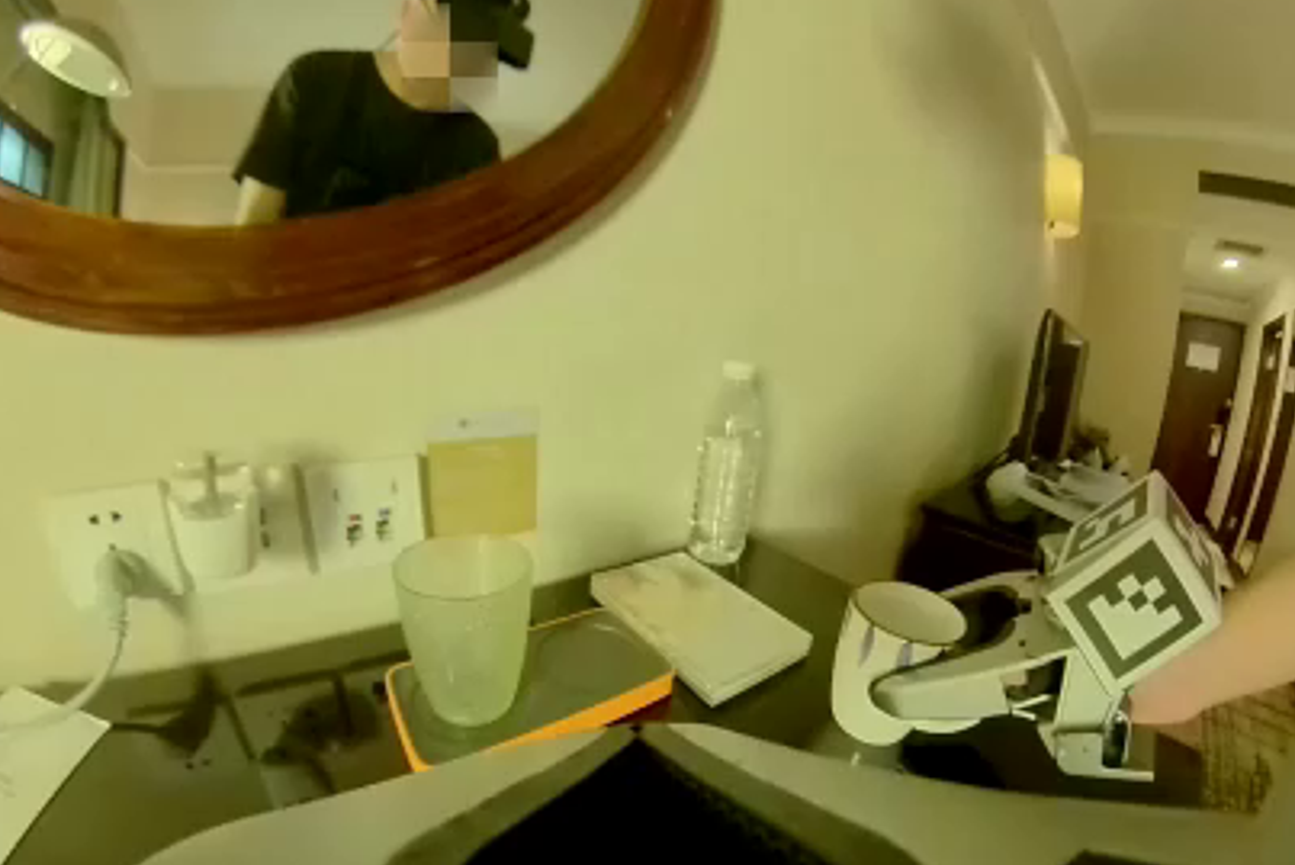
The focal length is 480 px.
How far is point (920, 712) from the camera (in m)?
0.239
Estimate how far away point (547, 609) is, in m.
0.437
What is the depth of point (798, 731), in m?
0.301
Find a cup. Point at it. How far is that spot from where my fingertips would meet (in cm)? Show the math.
Where the fingertips would meet: pixel (662, 705), depth ≈ 11.0 cm
Cup: pixel (448, 635), depth ≈ 23.7 cm
Ahead = object depth − fingertip depth = 23.7 − 11.0 = 12.7 cm
Right of the fingertips ≈ -10.1 cm
Down from the fingertips ≈ 2.6 cm
Distance = √(ahead² + right² + down²) = √(12.7² + (-10.1)² + 2.6²) = 16.4 cm
